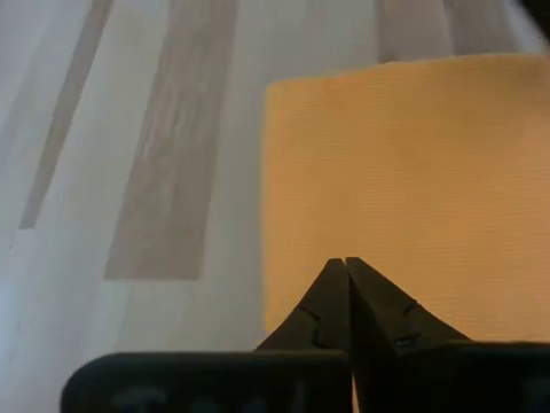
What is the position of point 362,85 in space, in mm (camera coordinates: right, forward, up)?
(48, 201, 66)

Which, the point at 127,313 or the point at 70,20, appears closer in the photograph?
the point at 127,313

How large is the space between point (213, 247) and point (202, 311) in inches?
1.18

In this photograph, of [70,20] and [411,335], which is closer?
[411,335]

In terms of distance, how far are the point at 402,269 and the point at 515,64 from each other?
13.2 cm

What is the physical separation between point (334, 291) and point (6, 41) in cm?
30.6

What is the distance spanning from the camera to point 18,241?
0.646ft

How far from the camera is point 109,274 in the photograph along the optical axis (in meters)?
0.18

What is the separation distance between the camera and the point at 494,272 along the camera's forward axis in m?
0.15

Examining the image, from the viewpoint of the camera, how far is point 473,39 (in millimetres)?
206

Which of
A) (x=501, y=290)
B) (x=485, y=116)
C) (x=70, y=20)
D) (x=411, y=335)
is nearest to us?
(x=411, y=335)

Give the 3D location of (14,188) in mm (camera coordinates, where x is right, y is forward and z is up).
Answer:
(-141, 213, 10)

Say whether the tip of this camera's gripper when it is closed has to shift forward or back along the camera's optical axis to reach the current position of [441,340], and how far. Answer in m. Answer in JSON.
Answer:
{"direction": "back", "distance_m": 0.049}

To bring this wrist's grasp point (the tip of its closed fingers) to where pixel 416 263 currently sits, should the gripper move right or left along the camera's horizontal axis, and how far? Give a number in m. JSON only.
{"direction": "right", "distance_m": 0.042}

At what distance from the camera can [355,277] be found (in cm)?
8.9

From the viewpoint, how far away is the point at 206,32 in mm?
245

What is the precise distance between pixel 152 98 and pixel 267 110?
0.07m

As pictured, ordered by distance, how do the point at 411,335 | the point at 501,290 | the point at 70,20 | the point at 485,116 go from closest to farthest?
the point at 411,335 < the point at 501,290 < the point at 485,116 < the point at 70,20

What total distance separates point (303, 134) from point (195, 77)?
0.08m

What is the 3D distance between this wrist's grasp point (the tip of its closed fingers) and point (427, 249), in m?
0.07

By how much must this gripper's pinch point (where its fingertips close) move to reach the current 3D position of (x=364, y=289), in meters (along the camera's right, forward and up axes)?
(0.001, -0.027, 0.001)

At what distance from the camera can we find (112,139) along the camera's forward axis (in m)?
0.22

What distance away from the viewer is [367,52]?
214 mm

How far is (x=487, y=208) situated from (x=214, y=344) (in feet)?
0.44

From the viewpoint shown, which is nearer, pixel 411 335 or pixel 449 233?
pixel 411 335

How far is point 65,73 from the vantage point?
0.25 meters

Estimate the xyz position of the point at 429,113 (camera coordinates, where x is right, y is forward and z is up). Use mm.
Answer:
(80, 187, 48)
